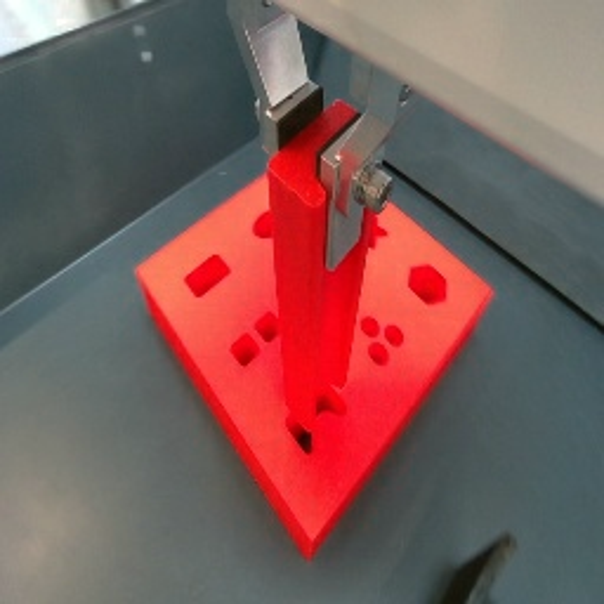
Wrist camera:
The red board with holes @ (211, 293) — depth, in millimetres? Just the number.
314

